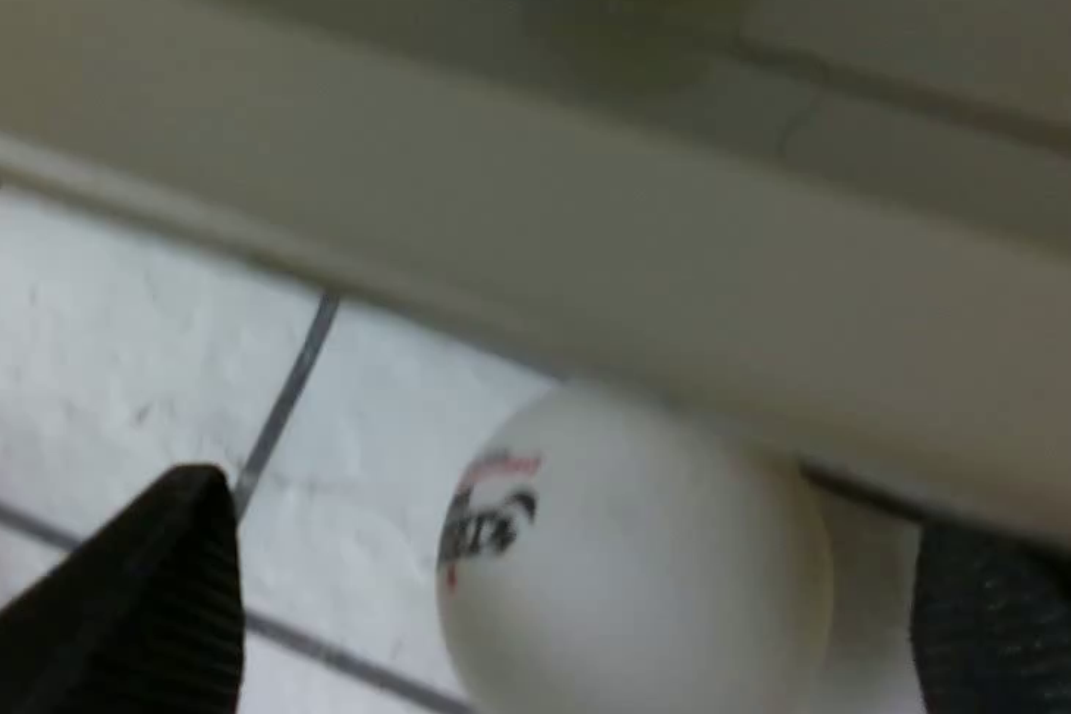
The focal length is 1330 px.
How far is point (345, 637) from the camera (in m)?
0.153
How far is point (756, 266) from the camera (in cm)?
7.4
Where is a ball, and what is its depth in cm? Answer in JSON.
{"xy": [631, 543], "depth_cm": 12.1}
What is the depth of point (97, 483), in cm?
16.0
